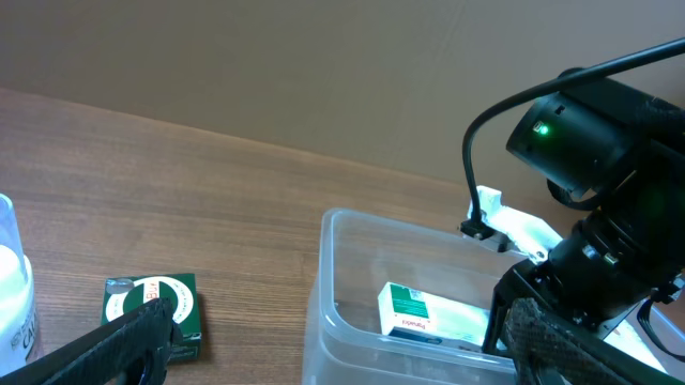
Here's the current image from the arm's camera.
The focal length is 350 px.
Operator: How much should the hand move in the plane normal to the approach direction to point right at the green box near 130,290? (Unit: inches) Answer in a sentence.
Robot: To line the gripper up with the green box near 130,290 in its own frame, it should move 6.2 in to the left and 4.1 in down.
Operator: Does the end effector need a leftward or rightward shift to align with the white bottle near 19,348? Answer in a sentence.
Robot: Compared with the jaws, the white bottle near 19,348 is off to the left.
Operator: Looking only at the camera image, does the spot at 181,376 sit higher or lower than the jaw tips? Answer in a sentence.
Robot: In the camera image, the spot at 181,376 appears lower than the jaw tips.
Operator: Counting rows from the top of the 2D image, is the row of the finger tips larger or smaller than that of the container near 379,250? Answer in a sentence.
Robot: The row number is larger for the finger tips.
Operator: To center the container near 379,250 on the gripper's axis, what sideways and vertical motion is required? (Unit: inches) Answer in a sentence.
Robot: To line the gripper up with the container near 379,250 in its own frame, it should move 1.3 in to the right and 4.3 in down.
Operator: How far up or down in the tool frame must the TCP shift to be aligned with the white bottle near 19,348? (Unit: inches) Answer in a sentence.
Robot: In the gripper's frame, the vertical correction needed to align with the white bottle near 19,348 is 2.3 in down.
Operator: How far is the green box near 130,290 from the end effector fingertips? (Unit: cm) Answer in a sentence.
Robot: The distance from the fingertips to the green box near 130,290 is 22.7 cm.
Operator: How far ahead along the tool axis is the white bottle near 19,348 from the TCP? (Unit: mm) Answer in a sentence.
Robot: The white bottle near 19,348 lies ahead of the gripper tips, along the gripper axis, by 37 mm.
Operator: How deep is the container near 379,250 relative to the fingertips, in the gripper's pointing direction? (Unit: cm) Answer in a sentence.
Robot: Only counting the approach direction, the container near 379,250 is forward of the fingertip plane by 18.3 cm.
